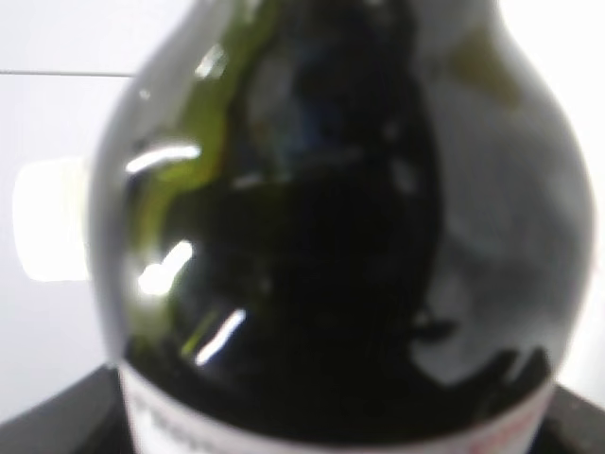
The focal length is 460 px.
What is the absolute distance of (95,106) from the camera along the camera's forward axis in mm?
372

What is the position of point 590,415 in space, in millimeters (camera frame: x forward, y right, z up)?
(73, 45, -32)

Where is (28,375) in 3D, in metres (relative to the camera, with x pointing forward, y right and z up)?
(0.301, -0.178, -0.105)

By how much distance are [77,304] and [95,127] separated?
0.453ft

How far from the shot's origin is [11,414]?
0.296m

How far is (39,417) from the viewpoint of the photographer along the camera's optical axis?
0.224 feet

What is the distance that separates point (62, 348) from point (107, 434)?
288 millimetres

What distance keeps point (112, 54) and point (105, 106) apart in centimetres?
4.7

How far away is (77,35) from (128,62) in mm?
44

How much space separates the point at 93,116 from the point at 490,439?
36.7cm

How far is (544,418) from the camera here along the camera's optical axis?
72 millimetres

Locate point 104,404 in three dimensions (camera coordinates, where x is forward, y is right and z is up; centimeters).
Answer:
(7.2, -3.1, -2.9)

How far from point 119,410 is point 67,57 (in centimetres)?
37.8

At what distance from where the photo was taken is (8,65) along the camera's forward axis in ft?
1.186

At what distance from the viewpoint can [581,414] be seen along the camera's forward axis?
2.89 inches

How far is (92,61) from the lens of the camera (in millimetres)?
380

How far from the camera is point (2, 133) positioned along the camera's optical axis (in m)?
0.344

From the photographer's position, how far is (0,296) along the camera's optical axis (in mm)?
311
